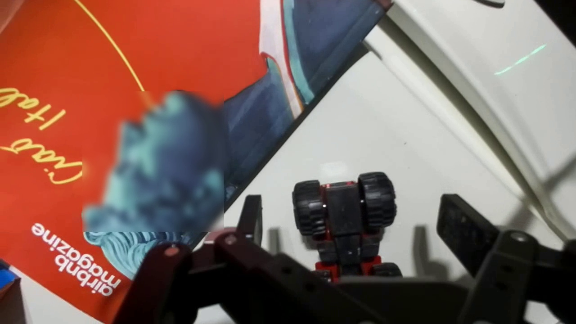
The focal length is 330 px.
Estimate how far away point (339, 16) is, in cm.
17.7
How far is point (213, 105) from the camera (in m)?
0.191
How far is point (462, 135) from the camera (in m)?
0.237
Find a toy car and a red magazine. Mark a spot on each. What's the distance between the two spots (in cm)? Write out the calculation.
Toy car: at (344, 210), depth ~ 17.7 cm
Red magazine: at (160, 91), depth ~ 19.0 cm
Gap in the image plane ~ 12.4 cm
Depth gap = 19.0 - 17.7 = 1.3 cm
Straight-line distance = sqrt(gap in the image plane**2 + depth gap**2) = sqrt(12.4**2 + 1.3**2) = 12.5 cm
